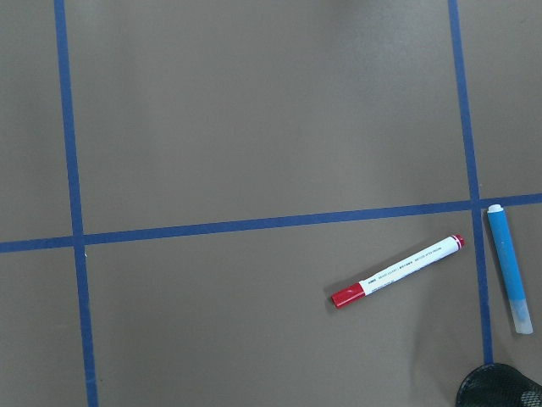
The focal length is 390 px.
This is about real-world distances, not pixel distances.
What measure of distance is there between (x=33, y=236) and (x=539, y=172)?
51.8 centimetres

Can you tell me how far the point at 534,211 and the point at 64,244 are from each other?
0.480 meters

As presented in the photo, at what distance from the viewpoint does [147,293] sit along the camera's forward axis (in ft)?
1.271

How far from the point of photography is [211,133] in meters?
0.393

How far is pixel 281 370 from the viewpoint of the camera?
1.289 feet

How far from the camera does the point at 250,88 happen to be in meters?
0.396

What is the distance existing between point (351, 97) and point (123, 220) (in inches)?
10.25

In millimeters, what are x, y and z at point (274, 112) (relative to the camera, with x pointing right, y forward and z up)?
(4, 397, 94)

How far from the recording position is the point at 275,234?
39.5 cm

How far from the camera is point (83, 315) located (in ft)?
1.260

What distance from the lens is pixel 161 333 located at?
0.388 m

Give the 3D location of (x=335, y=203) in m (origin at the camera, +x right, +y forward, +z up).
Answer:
(0.066, 0.399, 0.001)

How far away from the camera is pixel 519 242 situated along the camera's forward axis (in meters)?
0.409

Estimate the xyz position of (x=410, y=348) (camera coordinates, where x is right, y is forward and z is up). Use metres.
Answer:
(0.142, 0.400, -0.146)

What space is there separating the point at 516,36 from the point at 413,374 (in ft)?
1.206

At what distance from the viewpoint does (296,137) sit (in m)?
0.398

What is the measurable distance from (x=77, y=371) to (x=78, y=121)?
0.803 ft

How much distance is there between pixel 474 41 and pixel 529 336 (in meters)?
0.312
